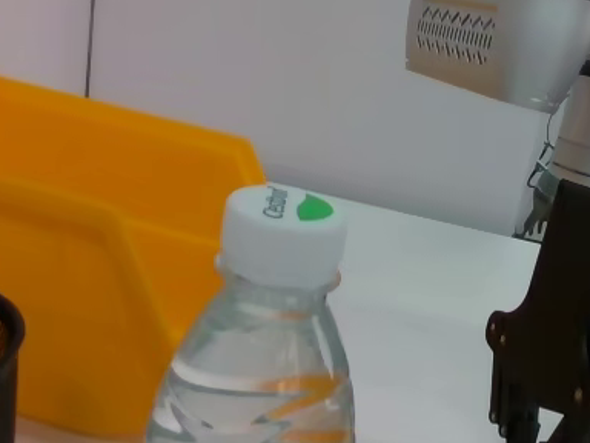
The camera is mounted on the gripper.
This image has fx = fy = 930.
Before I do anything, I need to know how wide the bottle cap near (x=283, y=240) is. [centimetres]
3 centimetres
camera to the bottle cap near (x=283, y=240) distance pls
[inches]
9 inches
